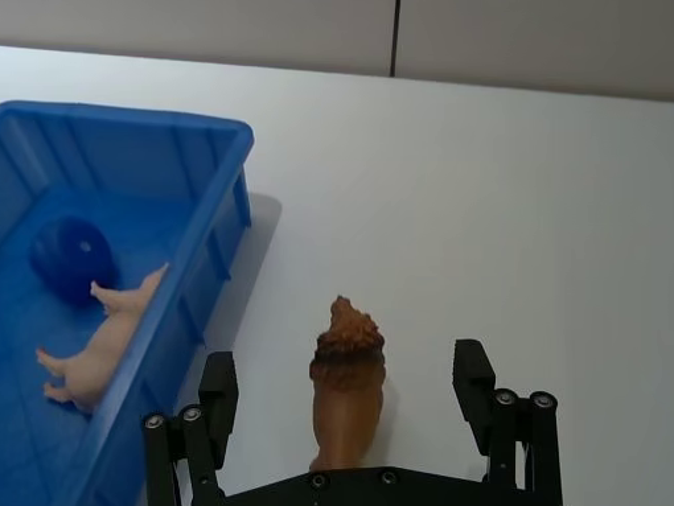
Question: I'd like the distance from the camera to the brown lion at pixel x=348, y=378. Report lengths in cm. Format: JSON
Answer: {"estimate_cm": 22.5}

Question: I'd like the distance from the camera to point x=227, y=258. Report lengths in cm. Format: JSON
Answer: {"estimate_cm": 32.5}

Question: I'd like the distance from the camera to point x=669, y=136. Report lengths in cm. Format: JSON
Answer: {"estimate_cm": 41.9}

Question: I'd like the distance from the camera to point x=5, y=453. Report lengths in cm. Format: JSON
Answer: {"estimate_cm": 25.6}

Question: I'd like the distance from the camera to point x=73, y=70. Report lengths in cm. Format: JSON
Answer: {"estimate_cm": 48.5}

Question: I'd like the distance from the camera to point x=353, y=270. Report lengths in cm. Format: JSON
Answer: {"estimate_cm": 33.4}

Question: At what distance from the camera does point x=508, y=82 appear, in cm? Format: JSON
Answer: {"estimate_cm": 47.1}

Question: Depth to point x=153, y=237, please. Report lengths in cm. Format: JSON
Answer: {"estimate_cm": 35.0}

